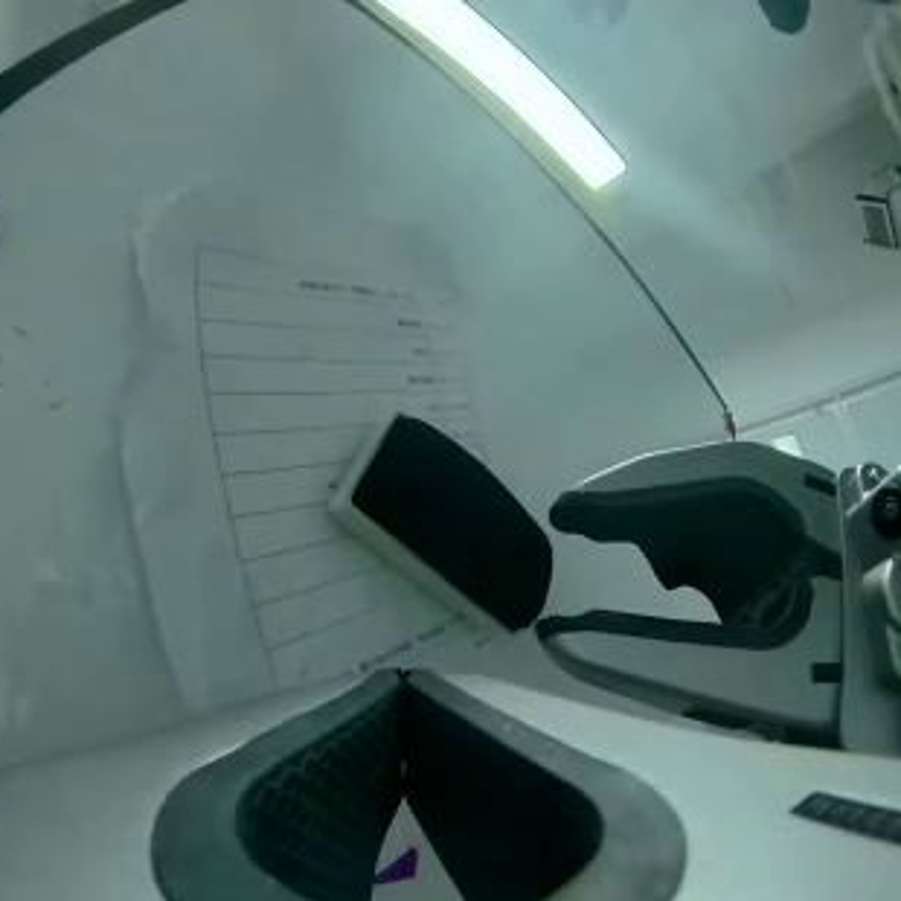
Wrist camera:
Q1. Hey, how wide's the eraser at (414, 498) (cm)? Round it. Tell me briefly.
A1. The eraser at (414, 498): about 6 cm.

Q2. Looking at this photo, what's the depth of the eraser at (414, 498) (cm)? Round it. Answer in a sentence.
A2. I'd estimate 17 cm.

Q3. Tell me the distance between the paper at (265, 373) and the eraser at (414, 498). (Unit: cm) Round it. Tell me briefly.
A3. Somewhere around 8 cm.

